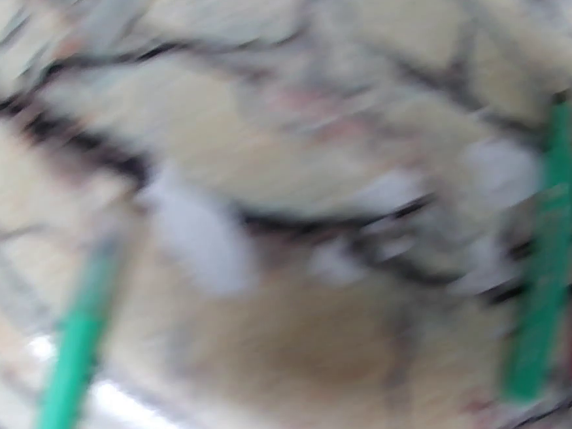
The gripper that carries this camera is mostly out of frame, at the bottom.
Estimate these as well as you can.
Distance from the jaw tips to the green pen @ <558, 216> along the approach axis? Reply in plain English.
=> Projected onto the approach axis, the distance from the fingertips to the green pen @ <558, 216> comes to 0.049 metres.
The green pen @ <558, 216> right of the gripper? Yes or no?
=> yes
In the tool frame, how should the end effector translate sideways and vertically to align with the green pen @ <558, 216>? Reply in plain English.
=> The sideways and vertical offset from the gripper's axis to the green pen @ <558, 216> is 0.115 metres to the right and 0.027 metres up.
